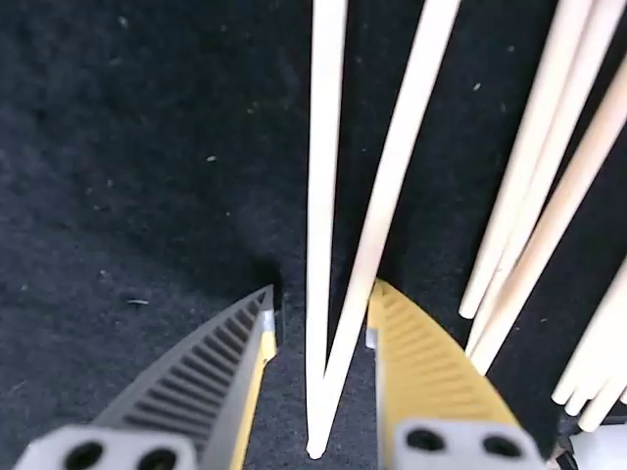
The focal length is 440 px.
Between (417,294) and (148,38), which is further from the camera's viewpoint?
(417,294)

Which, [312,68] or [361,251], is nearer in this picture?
[312,68]

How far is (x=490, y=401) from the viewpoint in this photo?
0.082 metres

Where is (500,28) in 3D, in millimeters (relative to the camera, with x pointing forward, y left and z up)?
(93, -41, 42)

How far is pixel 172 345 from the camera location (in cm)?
13.0

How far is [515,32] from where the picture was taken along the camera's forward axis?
0.094 m

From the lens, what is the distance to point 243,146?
101mm

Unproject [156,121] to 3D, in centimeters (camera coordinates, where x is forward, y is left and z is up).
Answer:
(9.6, 3.2, 2.3)

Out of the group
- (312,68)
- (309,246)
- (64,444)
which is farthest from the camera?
(309,246)

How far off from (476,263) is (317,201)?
50 mm

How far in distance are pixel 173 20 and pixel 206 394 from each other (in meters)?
0.073

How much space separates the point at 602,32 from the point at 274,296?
3.81 inches

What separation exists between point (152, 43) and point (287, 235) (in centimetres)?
5.3

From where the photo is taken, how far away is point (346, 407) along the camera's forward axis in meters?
0.151

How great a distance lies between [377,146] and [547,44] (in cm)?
4.1

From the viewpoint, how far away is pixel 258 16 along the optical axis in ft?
0.287

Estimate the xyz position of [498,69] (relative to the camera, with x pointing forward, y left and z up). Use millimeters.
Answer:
(98, -43, 35)

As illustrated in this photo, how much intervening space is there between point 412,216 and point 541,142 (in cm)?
3.4

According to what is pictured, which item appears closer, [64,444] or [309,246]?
[64,444]

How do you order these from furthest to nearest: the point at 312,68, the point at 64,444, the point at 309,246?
the point at 309,246 → the point at 312,68 → the point at 64,444

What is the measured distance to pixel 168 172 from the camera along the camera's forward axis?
10.2cm

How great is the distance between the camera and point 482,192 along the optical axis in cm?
11.3

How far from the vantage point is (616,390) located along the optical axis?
0.504ft
